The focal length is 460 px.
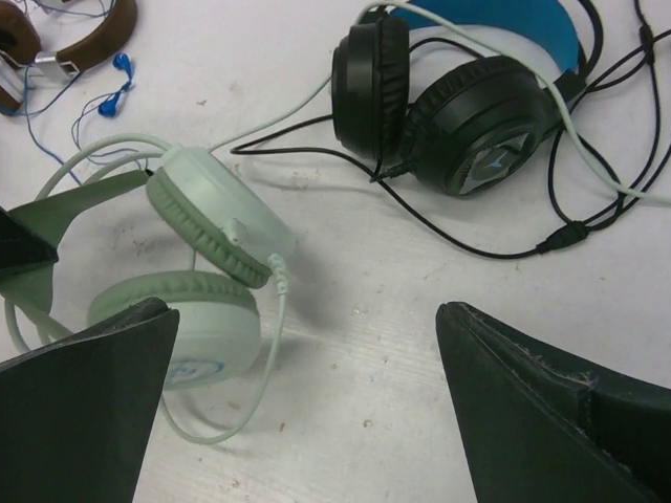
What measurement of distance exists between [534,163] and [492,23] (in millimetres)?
145

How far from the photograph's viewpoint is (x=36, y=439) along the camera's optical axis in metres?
0.07

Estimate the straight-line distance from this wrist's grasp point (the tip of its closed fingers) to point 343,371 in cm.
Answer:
20.2

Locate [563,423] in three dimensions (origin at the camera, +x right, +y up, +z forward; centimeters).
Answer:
(3.8, -2.9, 7.8)

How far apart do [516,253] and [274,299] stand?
0.620 ft

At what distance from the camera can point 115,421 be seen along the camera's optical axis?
10.4cm

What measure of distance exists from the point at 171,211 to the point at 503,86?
0.22 metres

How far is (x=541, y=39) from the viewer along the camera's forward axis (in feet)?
1.27

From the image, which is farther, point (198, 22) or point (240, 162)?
point (198, 22)

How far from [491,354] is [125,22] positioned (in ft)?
1.86

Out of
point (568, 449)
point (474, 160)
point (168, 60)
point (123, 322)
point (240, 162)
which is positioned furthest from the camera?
point (168, 60)

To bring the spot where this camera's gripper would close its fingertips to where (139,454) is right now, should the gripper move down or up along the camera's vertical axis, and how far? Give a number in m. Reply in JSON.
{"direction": "down", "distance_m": 0.036}

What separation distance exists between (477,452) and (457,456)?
0.21m

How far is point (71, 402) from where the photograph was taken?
0.276 feet

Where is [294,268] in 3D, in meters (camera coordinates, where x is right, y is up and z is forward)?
(-0.034, -0.014, 0.374)

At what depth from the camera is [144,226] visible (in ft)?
1.39

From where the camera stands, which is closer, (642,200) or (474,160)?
(474,160)

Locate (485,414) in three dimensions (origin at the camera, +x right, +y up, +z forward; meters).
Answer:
(0.036, -0.039, 0.111)

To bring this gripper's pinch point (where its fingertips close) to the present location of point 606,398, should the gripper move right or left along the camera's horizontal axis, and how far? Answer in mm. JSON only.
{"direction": "right", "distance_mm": 50}

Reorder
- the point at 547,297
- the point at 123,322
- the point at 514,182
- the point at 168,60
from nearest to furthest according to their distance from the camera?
the point at 123,322, the point at 547,297, the point at 514,182, the point at 168,60

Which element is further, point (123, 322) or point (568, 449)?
point (123, 322)

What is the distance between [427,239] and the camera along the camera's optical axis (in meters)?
0.36

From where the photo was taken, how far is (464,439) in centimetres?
12.6

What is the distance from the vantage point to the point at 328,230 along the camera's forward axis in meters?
0.38

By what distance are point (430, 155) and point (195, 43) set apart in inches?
13.15

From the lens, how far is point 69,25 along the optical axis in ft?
1.82

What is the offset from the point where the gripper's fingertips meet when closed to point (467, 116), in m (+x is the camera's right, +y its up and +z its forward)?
(0.090, 0.100, 0.132)
